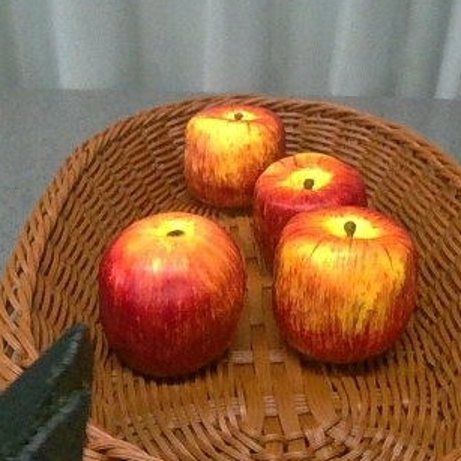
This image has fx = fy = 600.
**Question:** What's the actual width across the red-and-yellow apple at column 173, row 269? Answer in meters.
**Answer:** 0.065 meters

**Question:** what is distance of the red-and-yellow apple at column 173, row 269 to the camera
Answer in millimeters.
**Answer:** 257 millimeters

